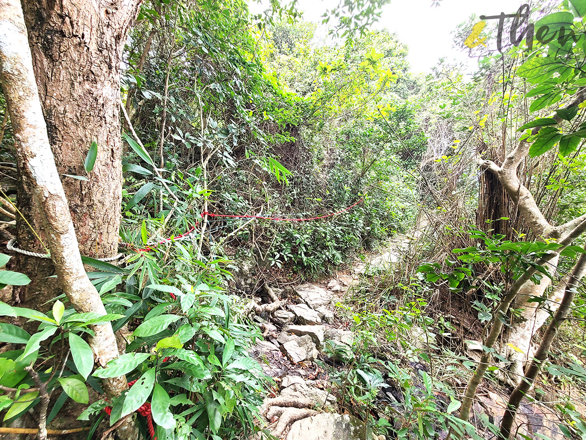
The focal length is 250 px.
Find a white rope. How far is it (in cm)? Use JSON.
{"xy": [15, 249], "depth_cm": 107.4}
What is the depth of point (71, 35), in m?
1.116
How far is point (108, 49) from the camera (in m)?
1.214
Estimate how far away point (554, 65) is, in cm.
98.4
